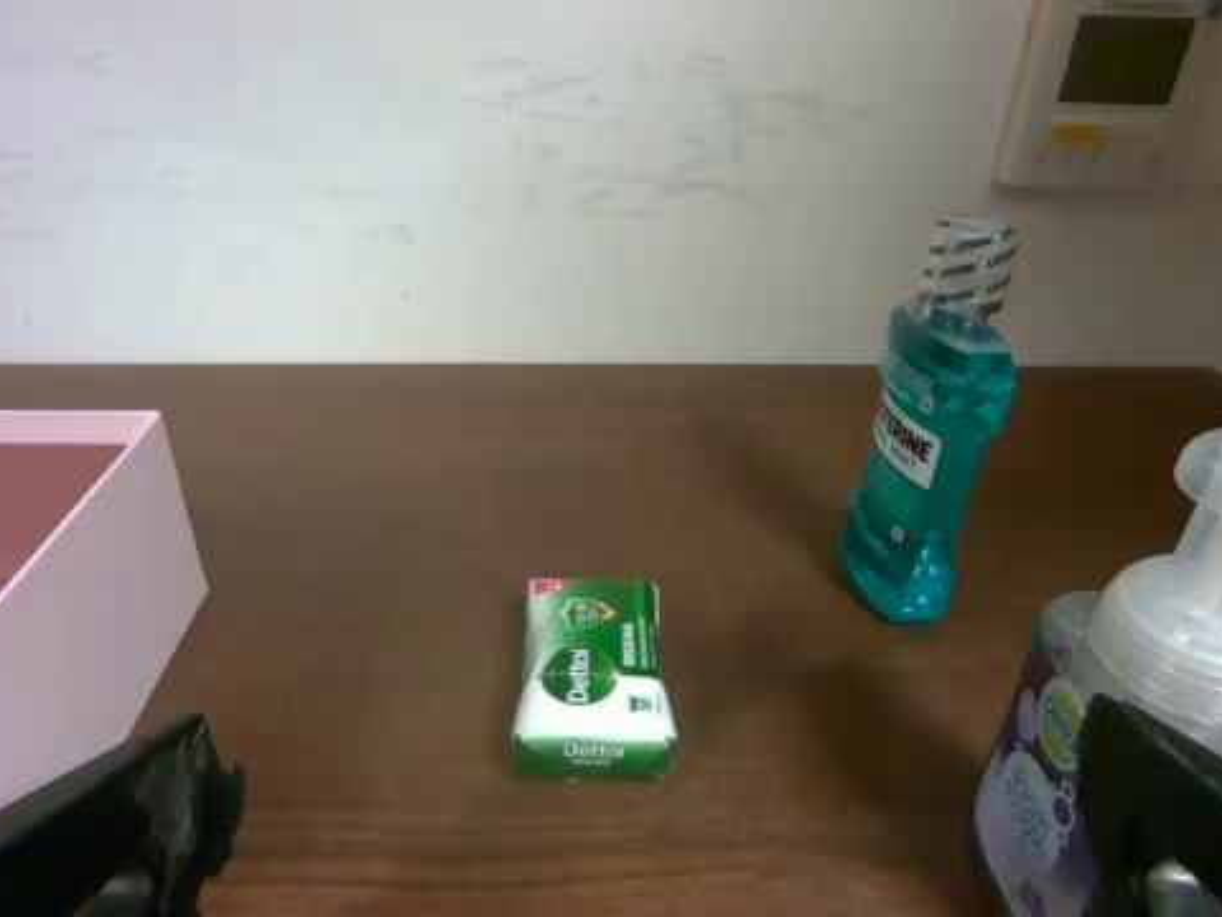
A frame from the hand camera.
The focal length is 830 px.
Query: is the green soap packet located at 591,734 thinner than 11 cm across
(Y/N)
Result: Y
